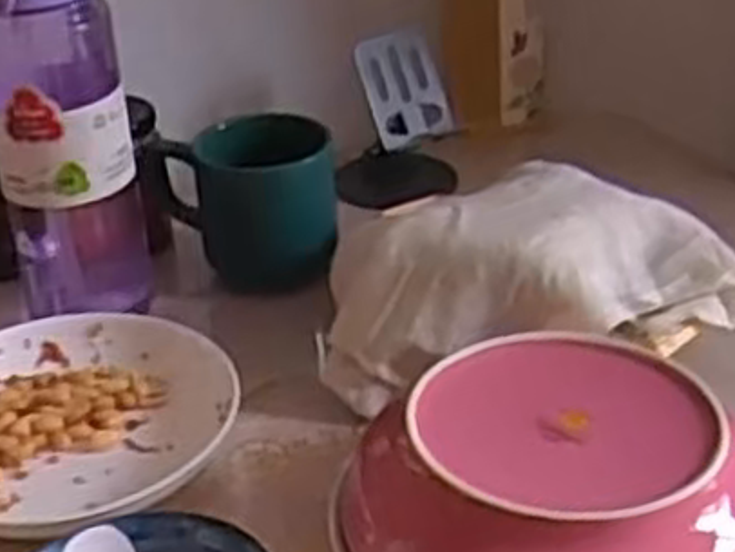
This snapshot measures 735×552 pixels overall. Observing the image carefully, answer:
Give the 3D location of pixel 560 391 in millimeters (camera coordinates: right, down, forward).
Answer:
(84, 51, 562)

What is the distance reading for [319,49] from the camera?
940 mm

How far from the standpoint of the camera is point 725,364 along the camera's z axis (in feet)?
2.292

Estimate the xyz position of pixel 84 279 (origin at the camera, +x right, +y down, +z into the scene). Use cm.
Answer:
(-16.8, 0.2, 74.8)

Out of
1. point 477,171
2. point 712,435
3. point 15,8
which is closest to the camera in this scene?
point 712,435

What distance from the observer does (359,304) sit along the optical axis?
0.670 meters

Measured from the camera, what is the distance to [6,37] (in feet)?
2.195

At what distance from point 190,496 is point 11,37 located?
0.262 metres

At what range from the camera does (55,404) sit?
2.208 feet

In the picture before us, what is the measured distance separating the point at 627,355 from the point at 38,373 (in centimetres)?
32.2

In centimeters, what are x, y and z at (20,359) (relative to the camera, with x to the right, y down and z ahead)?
(-19.3, 4.6, 70.1)

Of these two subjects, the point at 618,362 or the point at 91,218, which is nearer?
the point at 618,362

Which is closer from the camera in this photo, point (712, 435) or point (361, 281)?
point (712, 435)

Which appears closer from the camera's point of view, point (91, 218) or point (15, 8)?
point (15, 8)

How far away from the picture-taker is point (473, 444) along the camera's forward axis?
21.15 inches

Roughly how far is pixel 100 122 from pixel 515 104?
389 millimetres

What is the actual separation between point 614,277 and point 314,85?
0.356m

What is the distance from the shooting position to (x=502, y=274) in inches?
25.54

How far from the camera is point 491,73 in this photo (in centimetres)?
94.6

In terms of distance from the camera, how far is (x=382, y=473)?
0.532m

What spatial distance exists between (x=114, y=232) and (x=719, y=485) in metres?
0.383

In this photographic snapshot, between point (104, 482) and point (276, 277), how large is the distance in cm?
20.0

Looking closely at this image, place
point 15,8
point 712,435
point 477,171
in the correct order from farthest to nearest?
point 477,171 → point 15,8 → point 712,435
